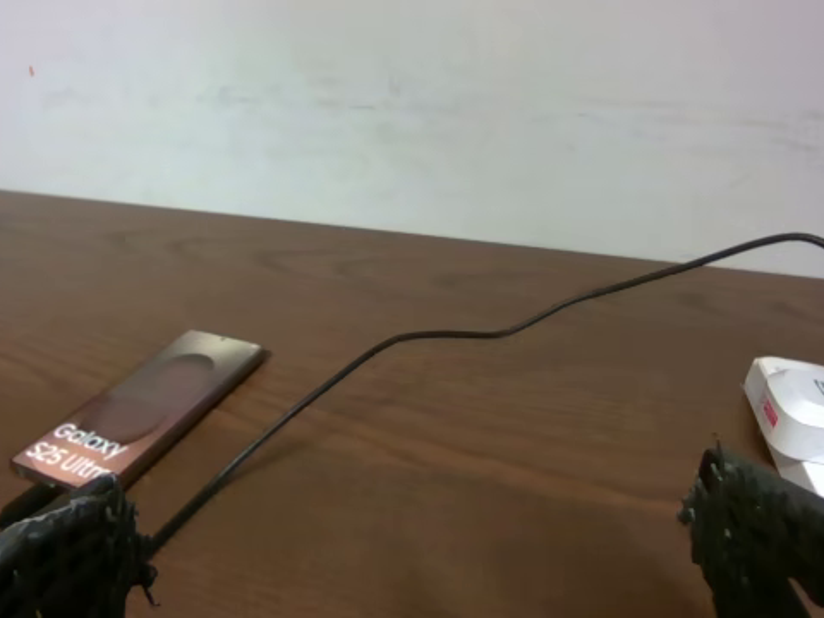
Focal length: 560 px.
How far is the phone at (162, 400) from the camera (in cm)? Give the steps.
Physical size ≈ 15.5 cm
Opposite edges: (53, 484), (242, 341)
Size in pixels = √((242 − 53)² + (484 − 341)²) = 237 px
Depth = focal length × physical size ÷ size in pixels = 560 × 15.5 ÷ 237 = 36.6 cm
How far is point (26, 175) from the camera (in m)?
0.77
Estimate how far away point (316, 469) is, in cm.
32.9
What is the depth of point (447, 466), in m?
0.33
